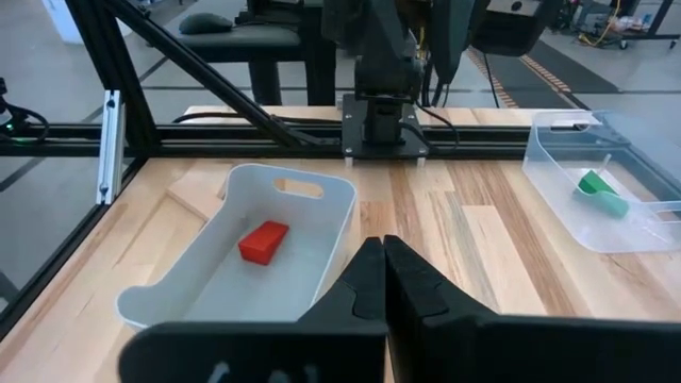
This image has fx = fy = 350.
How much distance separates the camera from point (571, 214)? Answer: 40 centimeters
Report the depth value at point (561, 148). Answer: 51 centimeters
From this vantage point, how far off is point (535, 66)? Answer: 333 centimeters
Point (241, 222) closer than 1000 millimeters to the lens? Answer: yes
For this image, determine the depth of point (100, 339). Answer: 30 centimeters
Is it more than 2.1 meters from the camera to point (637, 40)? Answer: yes
